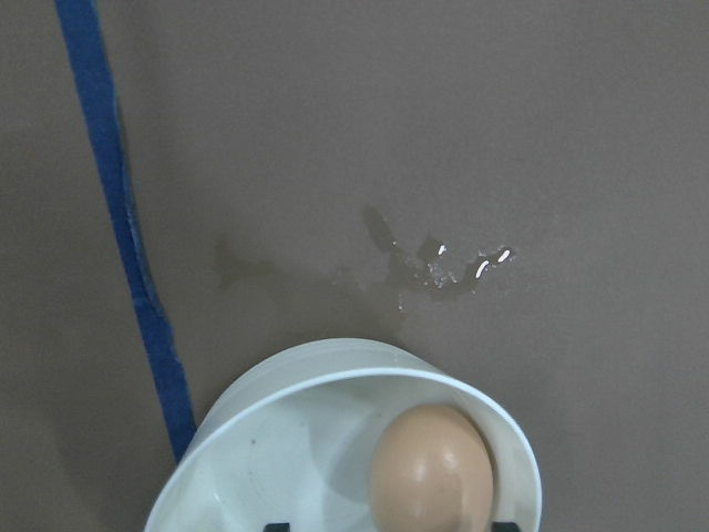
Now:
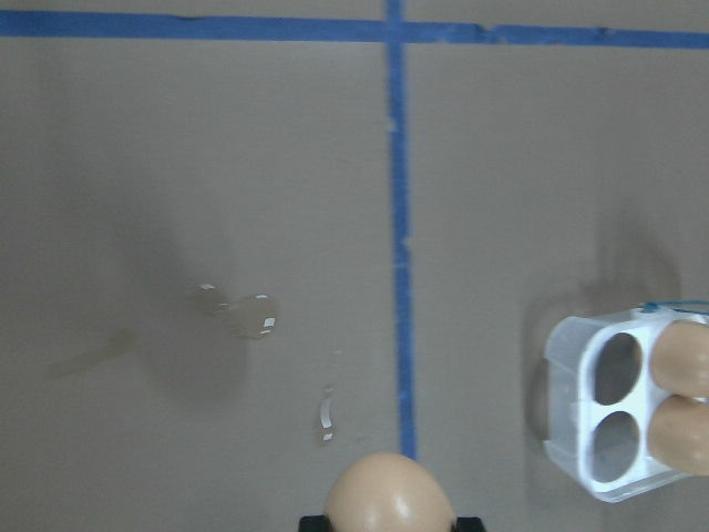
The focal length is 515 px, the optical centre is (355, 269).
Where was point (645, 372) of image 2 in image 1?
out of view
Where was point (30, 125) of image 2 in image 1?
out of view
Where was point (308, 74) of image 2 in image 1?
out of view
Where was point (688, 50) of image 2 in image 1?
out of view
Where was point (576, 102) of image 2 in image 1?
out of view
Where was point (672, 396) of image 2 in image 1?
out of view
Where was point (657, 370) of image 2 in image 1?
out of view
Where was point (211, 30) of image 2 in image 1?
out of view
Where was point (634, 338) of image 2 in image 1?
out of view
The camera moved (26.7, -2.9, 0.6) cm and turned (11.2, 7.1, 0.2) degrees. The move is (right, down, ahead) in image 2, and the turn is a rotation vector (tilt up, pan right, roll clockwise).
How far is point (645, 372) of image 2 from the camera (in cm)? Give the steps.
Match in image 1: out of view, so can't triangulate
Estimated depth ≈ 29.7 cm
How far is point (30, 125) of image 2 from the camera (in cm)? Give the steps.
Match in image 1: out of view, so can't triangulate
Estimated depth ≈ 20.5 cm
